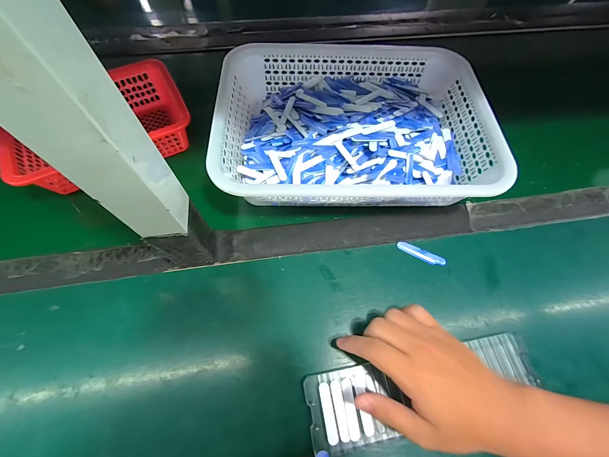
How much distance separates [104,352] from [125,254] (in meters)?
0.112

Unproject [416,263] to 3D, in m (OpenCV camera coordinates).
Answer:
(0.143, 0.045, 0.335)

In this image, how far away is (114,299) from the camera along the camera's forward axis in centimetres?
30.3

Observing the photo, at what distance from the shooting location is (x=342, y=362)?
0.282 m

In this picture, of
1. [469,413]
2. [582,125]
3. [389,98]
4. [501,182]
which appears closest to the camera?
[469,413]

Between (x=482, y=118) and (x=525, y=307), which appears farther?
(x=482, y=118)

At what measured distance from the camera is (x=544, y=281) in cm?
33.7

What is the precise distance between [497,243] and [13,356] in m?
0.584

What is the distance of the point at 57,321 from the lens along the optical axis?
0.959 ft

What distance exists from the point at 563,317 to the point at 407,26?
0.595 m

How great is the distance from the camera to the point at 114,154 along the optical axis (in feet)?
0.482

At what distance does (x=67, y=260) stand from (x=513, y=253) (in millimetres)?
568

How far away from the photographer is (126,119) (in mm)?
160

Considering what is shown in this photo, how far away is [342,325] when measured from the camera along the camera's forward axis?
29.9 centimetres

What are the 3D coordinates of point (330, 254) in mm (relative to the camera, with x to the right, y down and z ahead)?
(34, 34, 334)

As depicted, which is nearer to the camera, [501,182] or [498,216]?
[501,182]

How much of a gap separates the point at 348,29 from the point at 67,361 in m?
0.716

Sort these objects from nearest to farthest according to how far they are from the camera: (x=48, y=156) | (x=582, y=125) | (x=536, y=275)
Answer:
(x=48, y=156), (x=536, y=275), (x=582, y=125)

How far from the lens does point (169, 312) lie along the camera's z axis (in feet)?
0.984

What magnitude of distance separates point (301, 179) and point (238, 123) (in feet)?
0.418

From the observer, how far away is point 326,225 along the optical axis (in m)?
0.351

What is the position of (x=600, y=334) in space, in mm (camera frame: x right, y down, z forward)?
(346, 124, 307)

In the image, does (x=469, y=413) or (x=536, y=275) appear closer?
(x=469, y=413)
